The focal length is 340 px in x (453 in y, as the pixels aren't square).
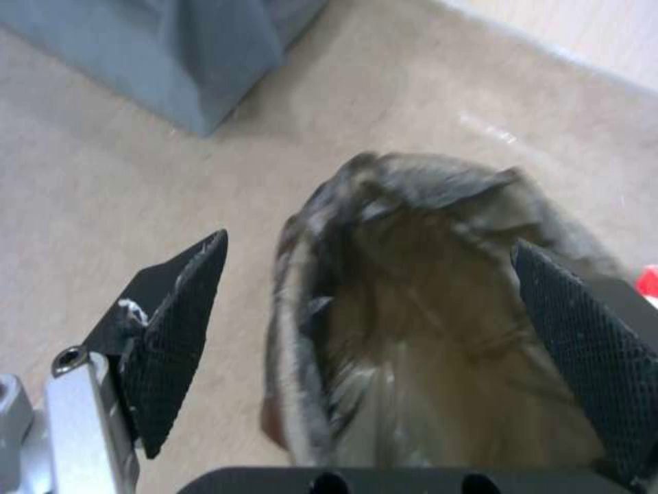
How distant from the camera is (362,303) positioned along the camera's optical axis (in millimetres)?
361

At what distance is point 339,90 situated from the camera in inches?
28.79

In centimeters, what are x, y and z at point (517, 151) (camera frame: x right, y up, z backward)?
(41.0, 16.2, -72.4)

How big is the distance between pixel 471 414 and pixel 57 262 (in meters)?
0.542

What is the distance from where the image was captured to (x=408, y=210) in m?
0.269

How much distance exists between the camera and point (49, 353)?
0.398m

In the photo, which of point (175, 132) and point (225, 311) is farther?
point (175, 132)

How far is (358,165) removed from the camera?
0.249 metres

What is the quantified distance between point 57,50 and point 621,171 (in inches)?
46.79

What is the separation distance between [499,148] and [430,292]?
1.649 feet

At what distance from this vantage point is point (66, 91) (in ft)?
1.979

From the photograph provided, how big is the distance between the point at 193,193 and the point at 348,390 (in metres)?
0.339

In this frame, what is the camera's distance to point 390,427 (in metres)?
0.417

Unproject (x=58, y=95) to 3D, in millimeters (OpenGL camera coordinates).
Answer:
(-487, 211, -596)

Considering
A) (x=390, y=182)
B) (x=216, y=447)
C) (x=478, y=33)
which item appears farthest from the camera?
(x=478, y=33)

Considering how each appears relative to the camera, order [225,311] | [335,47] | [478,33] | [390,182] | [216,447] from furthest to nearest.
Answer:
[478,33]
[335,47]
[225,311]
[216,447]
[390,182]

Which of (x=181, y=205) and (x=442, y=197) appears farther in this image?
(x=181, y=205)

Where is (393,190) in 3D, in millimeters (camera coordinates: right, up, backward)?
(48, 34, -250)

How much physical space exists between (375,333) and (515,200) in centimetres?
20.1

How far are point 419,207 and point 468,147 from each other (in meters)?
0.511

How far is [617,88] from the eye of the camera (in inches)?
36.83

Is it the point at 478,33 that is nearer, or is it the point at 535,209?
the point at 535,209

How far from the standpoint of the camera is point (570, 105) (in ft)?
2.794
